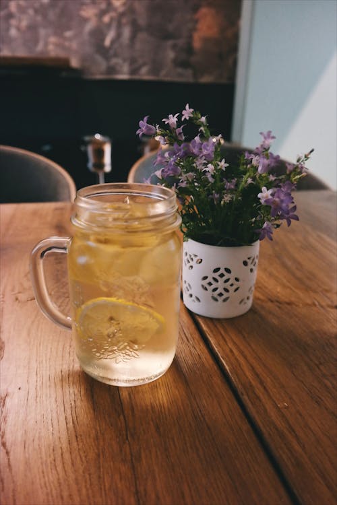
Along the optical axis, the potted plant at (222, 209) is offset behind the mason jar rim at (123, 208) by 76 millimeters.
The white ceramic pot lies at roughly 530 millimeters from the camera.
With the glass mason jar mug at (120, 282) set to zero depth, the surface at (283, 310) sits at 125 millimeters.
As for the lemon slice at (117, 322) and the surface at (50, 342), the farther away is the surface at (50, 342).
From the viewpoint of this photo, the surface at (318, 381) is 468 millimeters away.
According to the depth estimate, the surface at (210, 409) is 440 millimeters from the camera.
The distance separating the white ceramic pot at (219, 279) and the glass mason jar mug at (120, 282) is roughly 117 millimeters.
